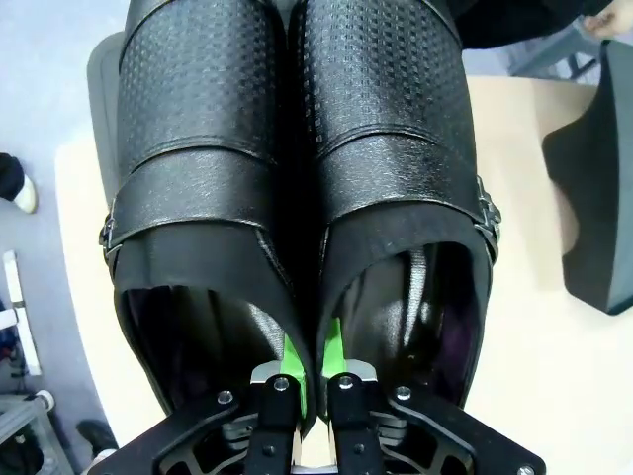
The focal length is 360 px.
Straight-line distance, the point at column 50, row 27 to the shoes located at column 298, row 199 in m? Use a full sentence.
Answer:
A string stretched from the point at column 50, row 27 to the shoes located at column 298, row 199 would measure 1.694 m.
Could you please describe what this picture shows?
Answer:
A gripper with bright green tips reaches toward a pair of shiny black leather-like items with straps and buckles, lying side by side on a pale table with a grey floor beyond.
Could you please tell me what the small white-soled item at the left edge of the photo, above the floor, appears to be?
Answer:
It appears to be a person's shoe.
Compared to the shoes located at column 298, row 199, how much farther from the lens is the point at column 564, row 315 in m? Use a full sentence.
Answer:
Seen from the camera, the point at column 564, row 315 lies further off than the shoes located at column 298, row 199 by about 0.185 m.
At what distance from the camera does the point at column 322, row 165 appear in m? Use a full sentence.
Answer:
The estimated depth of the point at column 322, row 165 from the camera is 0.118 m.
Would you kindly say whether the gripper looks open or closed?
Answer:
The gripper looks nearly closed, with its two tips close together around the inner edges of the black items.
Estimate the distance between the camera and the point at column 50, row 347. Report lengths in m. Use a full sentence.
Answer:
The point at column 50, row 347 appears at a camera distance of 1.092 m.
